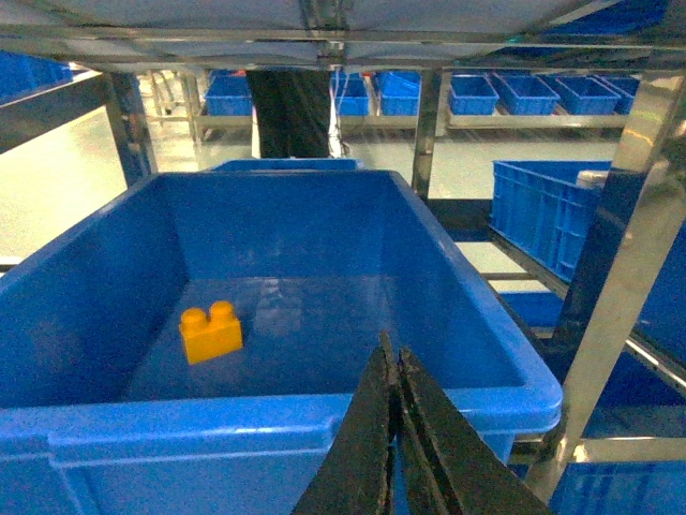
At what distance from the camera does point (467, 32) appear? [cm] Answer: 45.2 cm
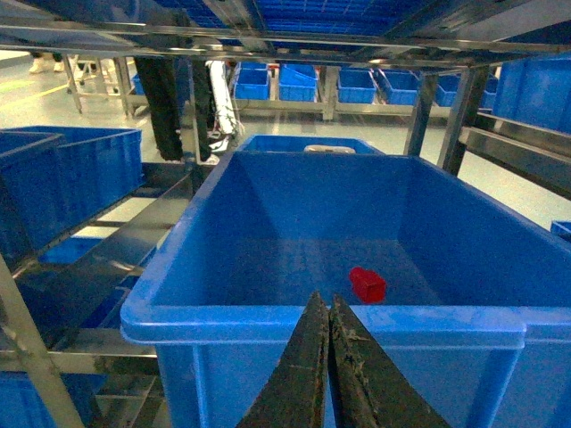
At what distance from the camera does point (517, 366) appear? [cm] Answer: 23.2 cm
